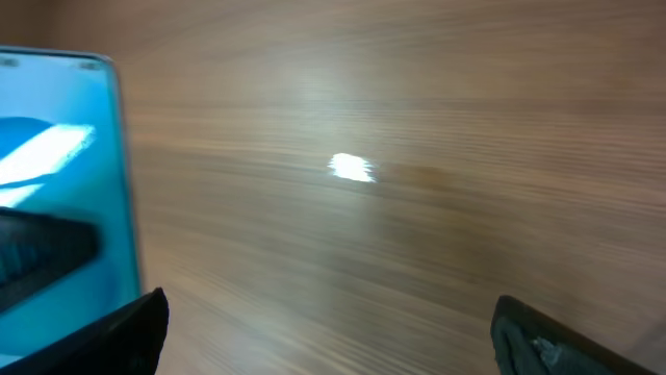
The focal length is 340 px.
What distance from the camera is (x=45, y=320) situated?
4.90 inches

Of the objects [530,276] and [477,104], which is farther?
[477,104]

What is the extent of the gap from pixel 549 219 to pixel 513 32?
0.391ft

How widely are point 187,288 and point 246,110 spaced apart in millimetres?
200

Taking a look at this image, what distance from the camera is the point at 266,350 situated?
0.30 meters

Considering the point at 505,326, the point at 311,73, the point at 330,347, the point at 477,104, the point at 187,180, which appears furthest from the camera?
the point at 187,180

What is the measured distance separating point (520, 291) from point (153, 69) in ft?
1.52

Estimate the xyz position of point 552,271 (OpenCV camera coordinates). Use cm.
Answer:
(12.9, 4.9, 19.4)

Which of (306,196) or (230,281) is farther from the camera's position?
(230,281)

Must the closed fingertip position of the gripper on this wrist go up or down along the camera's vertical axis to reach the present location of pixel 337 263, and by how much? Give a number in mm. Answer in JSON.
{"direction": "down", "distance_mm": 26}

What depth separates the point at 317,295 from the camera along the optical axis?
276 millimetres

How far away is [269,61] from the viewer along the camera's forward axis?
32.4cm

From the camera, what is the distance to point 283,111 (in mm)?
310

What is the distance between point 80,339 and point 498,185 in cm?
21.6

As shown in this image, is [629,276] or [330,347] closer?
[629,276]

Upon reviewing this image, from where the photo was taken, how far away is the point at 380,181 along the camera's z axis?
255 millimetres

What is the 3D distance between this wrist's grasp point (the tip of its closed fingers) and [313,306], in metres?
0.20

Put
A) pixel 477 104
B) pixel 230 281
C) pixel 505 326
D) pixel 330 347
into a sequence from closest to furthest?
pixel 505 326, pixel 477 104, pixel 330 347, pixel 230 281

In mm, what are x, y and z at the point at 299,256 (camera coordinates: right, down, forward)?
(-26, 60, 289)

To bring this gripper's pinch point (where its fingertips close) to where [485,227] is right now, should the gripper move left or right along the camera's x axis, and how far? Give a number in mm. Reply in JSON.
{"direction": "right", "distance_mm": 99}

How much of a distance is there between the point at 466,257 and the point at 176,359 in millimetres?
330

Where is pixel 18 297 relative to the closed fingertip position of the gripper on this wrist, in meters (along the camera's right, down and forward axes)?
(-0.111, 0.005, 0.025)

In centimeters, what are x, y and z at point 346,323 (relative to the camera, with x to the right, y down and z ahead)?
(1.3, 10.6, 26.1)

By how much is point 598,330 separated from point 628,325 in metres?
0.01

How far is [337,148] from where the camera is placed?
27.6cm

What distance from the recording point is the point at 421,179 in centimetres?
23.8

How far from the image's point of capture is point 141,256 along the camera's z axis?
1.360 ft
